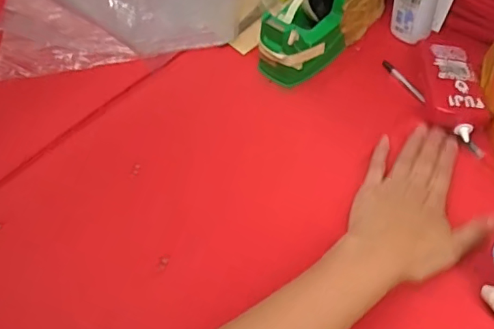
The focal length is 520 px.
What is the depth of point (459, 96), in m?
0.493
